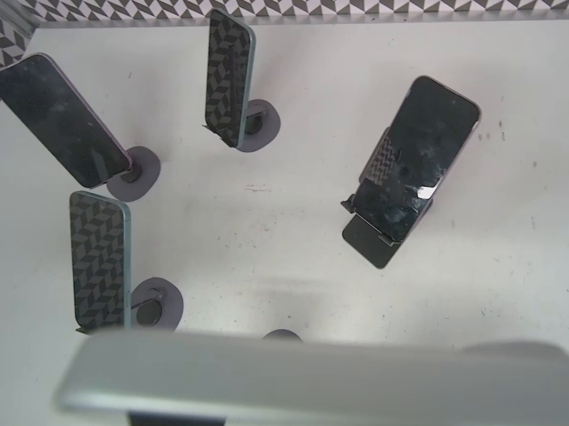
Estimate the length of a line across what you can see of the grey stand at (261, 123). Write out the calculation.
True size ≈ 8.1 cm
Edges: (254, 151), (268, 101)
Size in the image = √((268 - 254)² + (151 - 101)²) = 52 px
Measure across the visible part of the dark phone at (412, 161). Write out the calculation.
True size ≈ 6.9 cm
Edges: (379, 142), (442, 178)
Size in the image = √((442 - 379)² + (178 - 142)²) = 73 px
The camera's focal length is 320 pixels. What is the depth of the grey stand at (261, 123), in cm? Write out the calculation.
Depth = focal length · true size / size in the image = 320 · 8.1 / 52 = 49.8 cm
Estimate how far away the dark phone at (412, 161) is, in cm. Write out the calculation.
Depth = focal length · true size / size in the image = 320 · 6.9 / 73 = 30.2 cm
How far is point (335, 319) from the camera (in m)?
0.40
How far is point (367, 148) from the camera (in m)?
0.47
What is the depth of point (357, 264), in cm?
42.2
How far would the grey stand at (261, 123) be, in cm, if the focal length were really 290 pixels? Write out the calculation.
Depth = focal length · true size / size in the image = 290 · 8.1 / 52 = 45.2 cm
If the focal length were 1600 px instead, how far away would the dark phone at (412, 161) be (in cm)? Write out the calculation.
Depth = focal length · true size / size in the image = 1600 · 6.9 / 73 = 151.2 cm
